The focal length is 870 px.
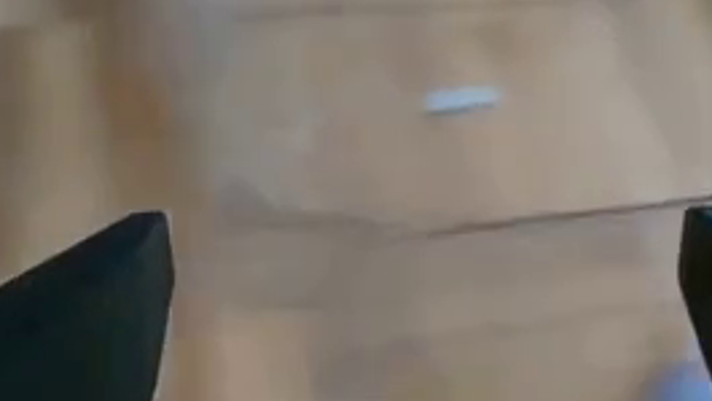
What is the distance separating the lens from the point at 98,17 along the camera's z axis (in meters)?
0.41

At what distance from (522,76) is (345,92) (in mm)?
92

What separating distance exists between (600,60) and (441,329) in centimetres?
17.2

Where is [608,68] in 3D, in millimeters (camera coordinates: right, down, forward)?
(131, -69, 444)

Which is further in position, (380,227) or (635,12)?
(635,12)

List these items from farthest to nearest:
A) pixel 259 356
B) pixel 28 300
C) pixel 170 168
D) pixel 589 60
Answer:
pixel 589 60 > pixel 170 168 > pixel 259 356 > pixel 28 300

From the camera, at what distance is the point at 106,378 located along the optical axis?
0.09 meters

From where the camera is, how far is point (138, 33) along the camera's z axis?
40.6cm

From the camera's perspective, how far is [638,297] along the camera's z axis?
0.39 metres

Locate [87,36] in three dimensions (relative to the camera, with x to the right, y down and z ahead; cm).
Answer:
(-12.5, -7.7, 40.0)

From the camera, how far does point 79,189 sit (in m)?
0.37

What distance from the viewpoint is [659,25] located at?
46.3 centimetres

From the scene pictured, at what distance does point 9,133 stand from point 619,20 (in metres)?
0.31

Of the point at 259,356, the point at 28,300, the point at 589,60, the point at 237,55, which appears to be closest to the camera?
the point at 28,300

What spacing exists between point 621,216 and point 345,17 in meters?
0.16

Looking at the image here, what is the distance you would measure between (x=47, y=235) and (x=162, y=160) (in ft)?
0.19

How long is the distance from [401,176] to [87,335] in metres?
0.32

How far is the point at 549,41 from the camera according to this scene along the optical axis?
0.44m

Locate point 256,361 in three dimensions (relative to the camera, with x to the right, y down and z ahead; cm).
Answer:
(-3.9, 6.2, 35.1)

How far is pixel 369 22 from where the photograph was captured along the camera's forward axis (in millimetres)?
430

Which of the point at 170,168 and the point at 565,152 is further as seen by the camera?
the point at 565,152

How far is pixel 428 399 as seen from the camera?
356 mm
